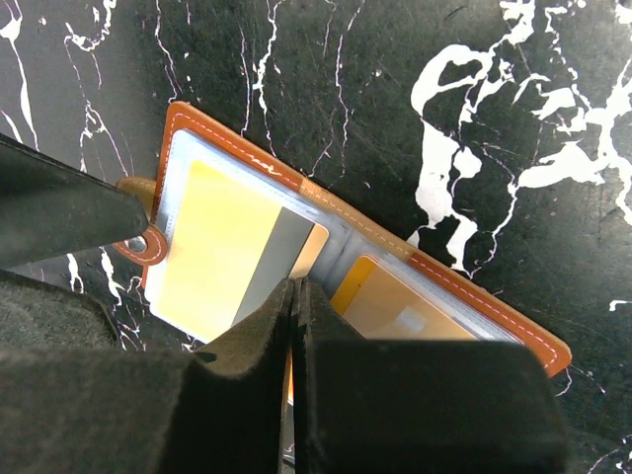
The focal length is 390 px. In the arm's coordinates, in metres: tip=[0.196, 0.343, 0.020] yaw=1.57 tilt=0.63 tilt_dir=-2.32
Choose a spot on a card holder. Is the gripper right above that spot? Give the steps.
Card holder: pixel (194, 135)
Going straight down, the gripper lands at: (303, 276)
Offset right in the picture ≈ -0.043 m
Offset up in the picture ≈ 0.052 m
Picture right, in the arm's axes = (cos(yaw), sin(yaw)) = (cos(1.57), sin(1.57)) = (0.001, 1.000)
Picture up, in the arm's axes = (-sin(yaw), cos(yaw)) = (-1.000, 0.001)
Move = offset right × picture right + offset up × picture up = -0.043 × (0.001, 1.000) + 0.052 × (-1.000, 0.001) = (-0.052, -0.043) m
New position = tip + move = (0.196, 0.343) + (-0.052, -0.043) = (0.144, 0.300) m
Length of the move = √((-0.052)² + (-0.043)²) = 0.067 m
Lined up (within 0.02 m)? 0.067 ≥ 0.02, so no
